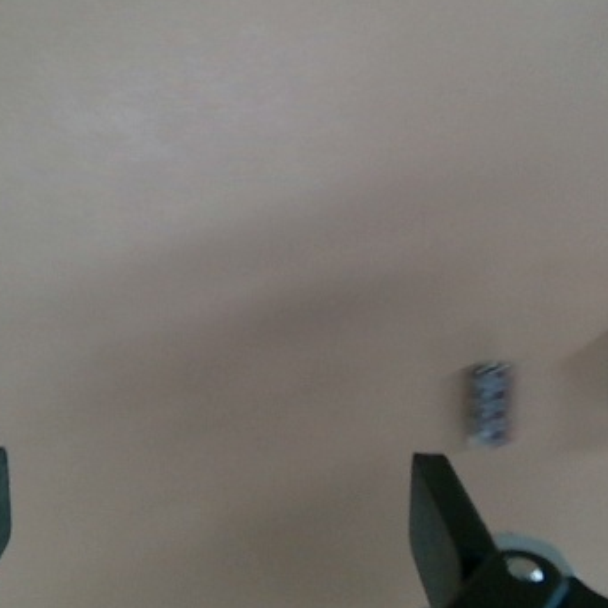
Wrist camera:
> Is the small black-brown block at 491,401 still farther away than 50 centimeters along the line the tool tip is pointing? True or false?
False
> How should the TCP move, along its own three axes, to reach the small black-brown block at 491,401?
20.0 centimeters to the right, 13.0 centimeters down, 37.2 centimeters forward
